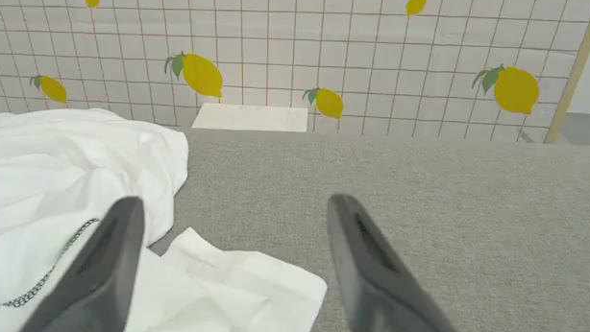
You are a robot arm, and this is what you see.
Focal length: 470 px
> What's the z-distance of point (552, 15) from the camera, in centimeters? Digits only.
86.9
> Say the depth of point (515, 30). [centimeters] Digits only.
88.4
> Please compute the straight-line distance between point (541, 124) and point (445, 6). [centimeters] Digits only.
30.9
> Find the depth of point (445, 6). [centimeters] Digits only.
86.4
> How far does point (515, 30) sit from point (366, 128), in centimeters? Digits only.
30.4
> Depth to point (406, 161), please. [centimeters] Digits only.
40.4
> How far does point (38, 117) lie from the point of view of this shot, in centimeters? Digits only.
39.9
